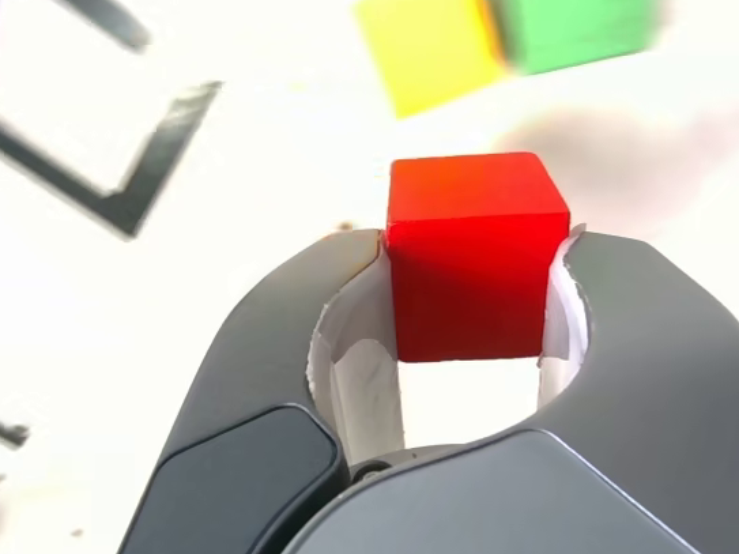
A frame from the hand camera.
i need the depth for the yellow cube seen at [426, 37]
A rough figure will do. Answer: The depth is 17 cm.
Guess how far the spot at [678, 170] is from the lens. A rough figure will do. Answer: The depth is 22 cm.
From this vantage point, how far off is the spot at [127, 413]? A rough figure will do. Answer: 32 cm.
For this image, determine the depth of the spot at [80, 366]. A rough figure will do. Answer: Depth: 31 cm.
